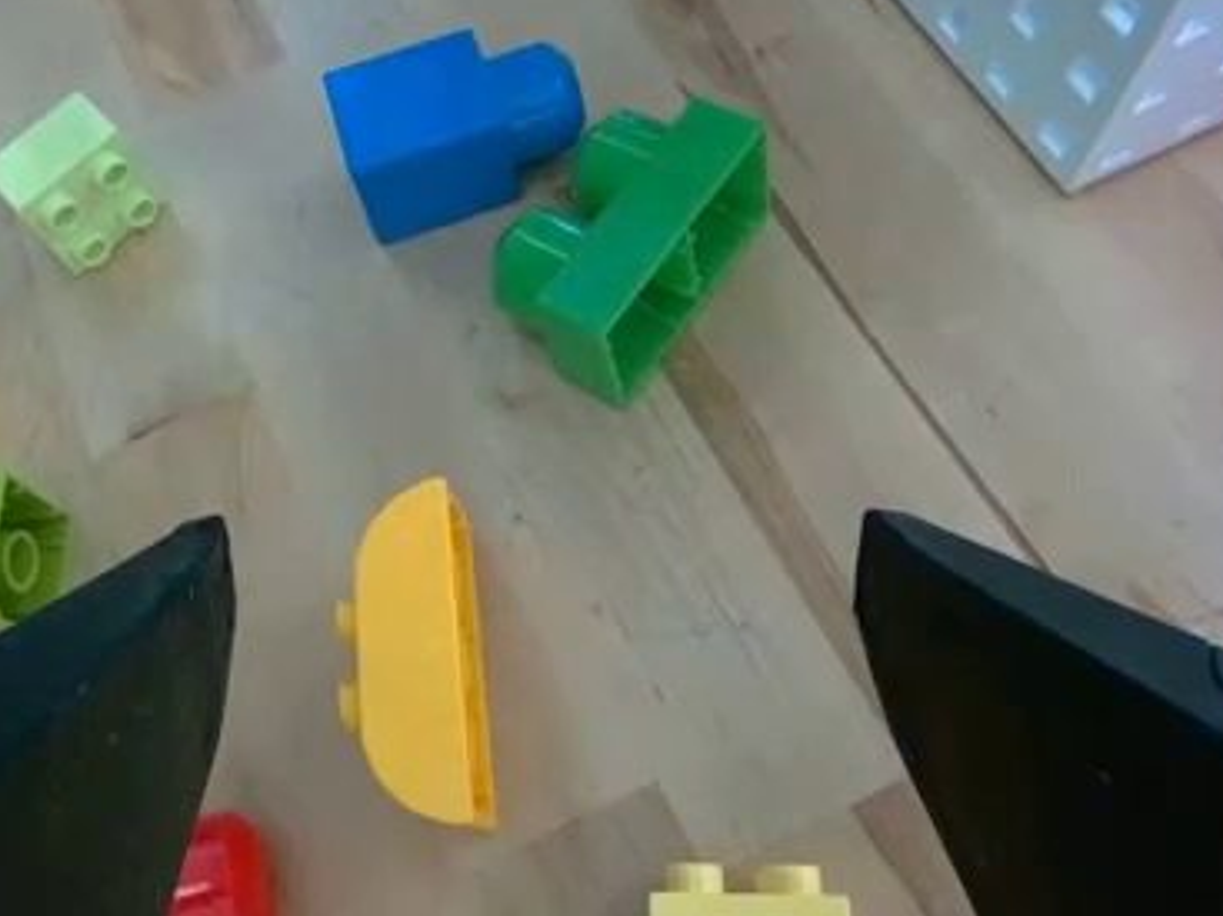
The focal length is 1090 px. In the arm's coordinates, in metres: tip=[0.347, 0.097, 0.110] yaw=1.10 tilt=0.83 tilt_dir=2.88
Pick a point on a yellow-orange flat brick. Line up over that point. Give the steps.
Yellow-orange flat brick: at (414, 651)
Going straight down, the gripper lands at: (661, 746)
Gap right in the image: about -0.042 m
Gap up in the image: about 0.014 m
Image right, in the arm's axes = (cos(yaw), sin(yaw)) = (cos(1.10), sin(1.10)) = (0.454, 0.891)
Image up, in the arm's axes = (-sin(yaw), cos(yaw)) = (-0.891, 0.454)
Move = gap right * image right + gap up * image up = -0.042 * (0.454, 0.891) + 0.014 * (-0.891, 0.454) = (-0.032, -0.031) m
New position = tip + move = (0.347, 0.097) + (-0.032, -0.031) = (0.315, 0.066) m
Length of the move = sqrt((-0.032)^2 + (-0.031)^2) = 0.045 m
Lined up before moving (within 0.02 m)? 0.045 >= 0.02, so no
